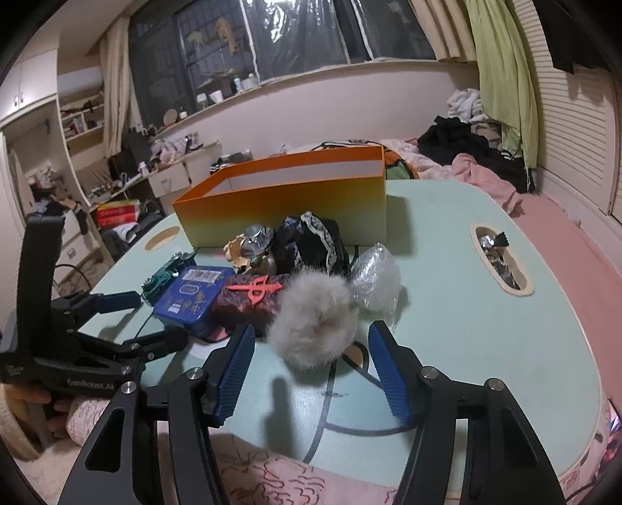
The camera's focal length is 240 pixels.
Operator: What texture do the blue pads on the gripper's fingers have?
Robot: The blue pads have a ridged texture.
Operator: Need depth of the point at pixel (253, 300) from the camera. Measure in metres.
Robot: approx. 0.147 m
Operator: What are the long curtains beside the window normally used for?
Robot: They are normally used to cover the window, blocking light and giving privacy.
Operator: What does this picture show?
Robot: A black gripper faces a pale green table holding an open box and a cluster of small items, in a cluttered room with a wide window.
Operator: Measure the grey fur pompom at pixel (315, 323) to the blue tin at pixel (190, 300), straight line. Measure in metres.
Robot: approx. 0.107 m
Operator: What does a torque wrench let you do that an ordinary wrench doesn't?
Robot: It lets you tighten a bolt to a chosen amount of torque.
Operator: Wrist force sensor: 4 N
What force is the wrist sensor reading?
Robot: 4 N
